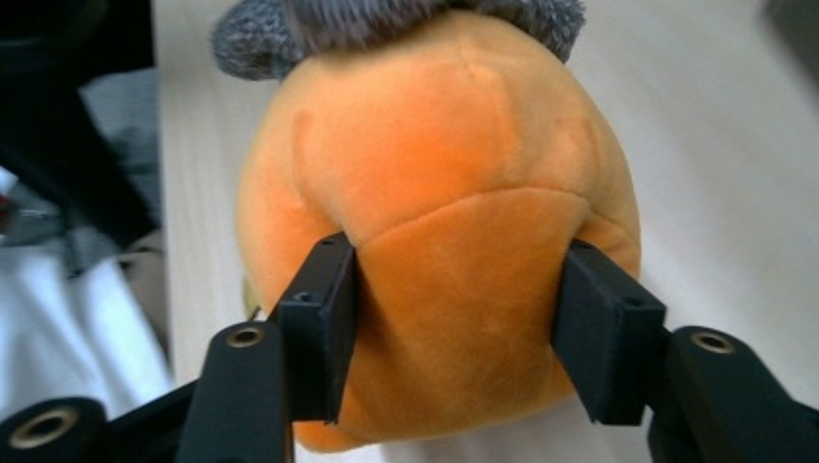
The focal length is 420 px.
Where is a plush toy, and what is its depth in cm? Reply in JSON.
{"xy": [445, 193], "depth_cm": 8.1}
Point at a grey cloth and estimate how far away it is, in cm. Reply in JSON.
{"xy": [387, 24], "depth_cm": 9.1}
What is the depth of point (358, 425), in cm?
9.4
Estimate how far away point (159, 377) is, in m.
0.26
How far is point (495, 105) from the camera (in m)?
0.08
